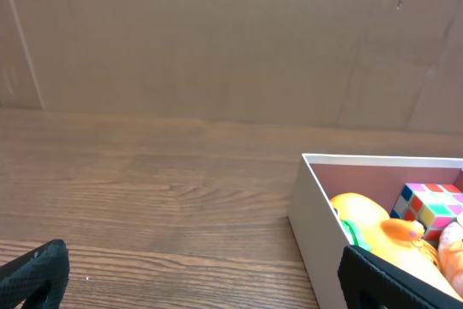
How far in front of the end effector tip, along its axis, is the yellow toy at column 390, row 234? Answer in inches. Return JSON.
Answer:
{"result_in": 4.6}
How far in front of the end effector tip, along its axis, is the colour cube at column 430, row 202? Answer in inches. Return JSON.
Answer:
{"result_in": 6.8}
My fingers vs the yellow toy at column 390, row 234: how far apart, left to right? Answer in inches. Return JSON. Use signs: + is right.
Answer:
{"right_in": 6.4}
